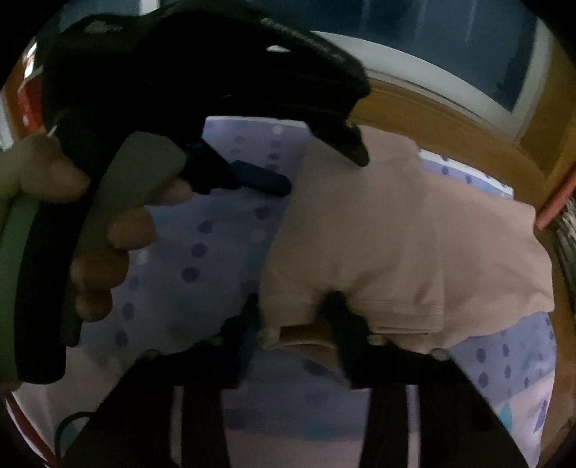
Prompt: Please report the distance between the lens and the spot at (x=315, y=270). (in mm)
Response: It's 107 mm away.

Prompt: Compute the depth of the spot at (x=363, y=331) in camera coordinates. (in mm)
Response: Roughly 77 mm.

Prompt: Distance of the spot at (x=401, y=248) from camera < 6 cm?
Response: No.

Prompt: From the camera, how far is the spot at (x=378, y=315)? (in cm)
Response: 10.2 cm or so.

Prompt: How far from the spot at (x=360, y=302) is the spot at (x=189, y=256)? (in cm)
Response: Around 11.5 cm, point to point.

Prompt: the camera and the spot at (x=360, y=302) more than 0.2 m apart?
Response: No.

